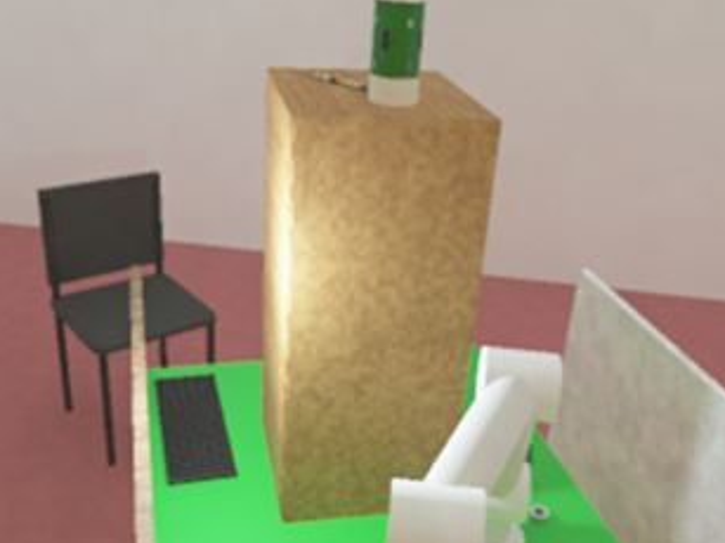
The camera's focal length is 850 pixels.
viewer distance to the keyboard at (x=194, y=430) ... 5.5 ft.
the bottle at (x=400, y=10) depth estimate ... 4.0 ft.
distance the keyboard at (x=194, y=430) to the spot at pixel (x=466, y=192) ... 2.5 ft.
